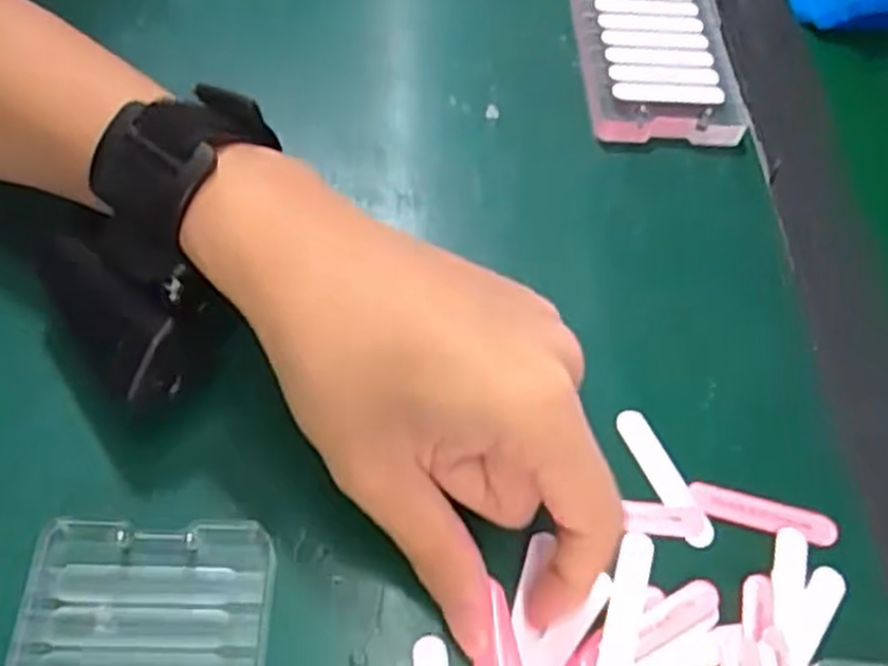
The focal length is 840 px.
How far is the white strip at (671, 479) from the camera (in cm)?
29.0
